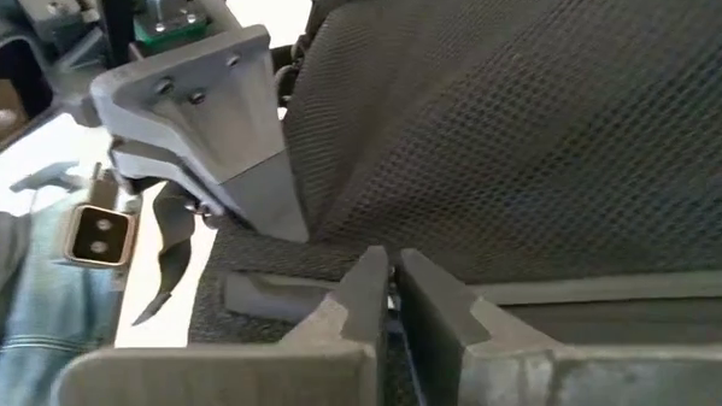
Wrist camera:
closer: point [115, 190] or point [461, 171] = Point [461, 171].
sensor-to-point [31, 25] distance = 5 inches.
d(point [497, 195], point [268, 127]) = 3 inches.
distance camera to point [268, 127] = 5 inches.
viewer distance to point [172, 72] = 5 inches.
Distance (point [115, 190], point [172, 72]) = 11 inches.
